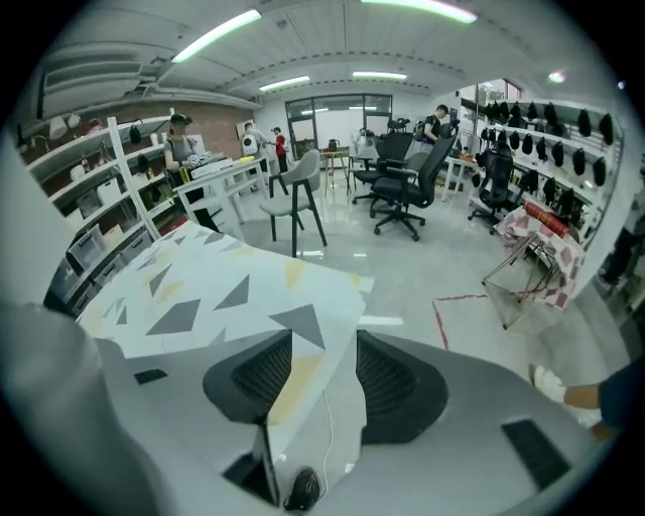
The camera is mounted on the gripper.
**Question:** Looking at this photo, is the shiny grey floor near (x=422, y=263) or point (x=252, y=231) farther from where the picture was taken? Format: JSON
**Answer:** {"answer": "point (x=252, y=231)"}

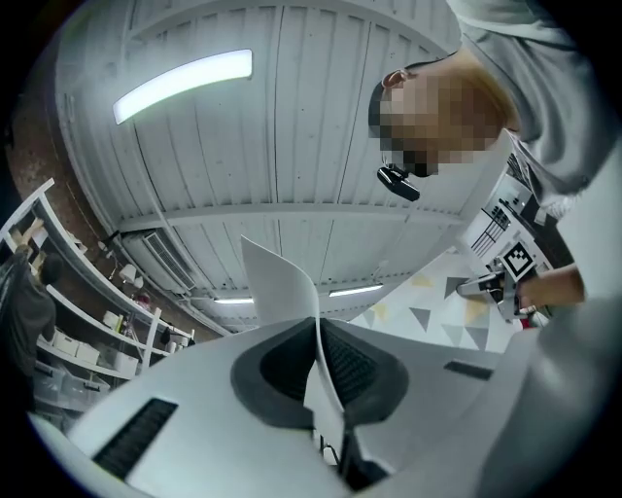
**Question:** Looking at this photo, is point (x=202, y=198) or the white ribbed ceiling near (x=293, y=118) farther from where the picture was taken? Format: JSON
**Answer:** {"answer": "point (x=202, y=198)"}

